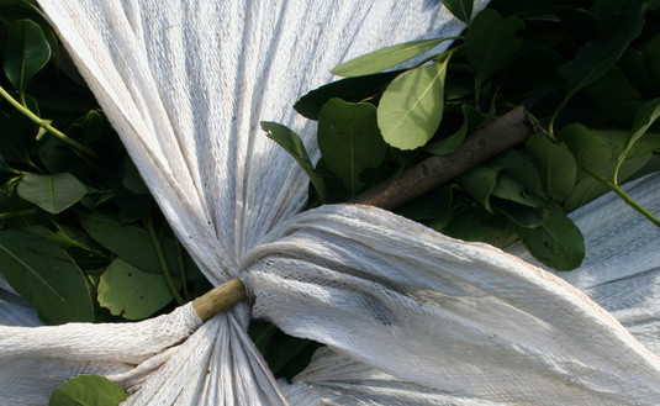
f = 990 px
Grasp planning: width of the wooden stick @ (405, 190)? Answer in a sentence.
It's about 0.013 meters across.
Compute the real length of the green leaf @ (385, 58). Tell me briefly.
Approximately 0.072 meters.
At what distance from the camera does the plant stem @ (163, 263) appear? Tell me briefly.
Somewhere near 0.593 meters.
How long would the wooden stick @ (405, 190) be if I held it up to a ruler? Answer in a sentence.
It's 0.217 meters long.
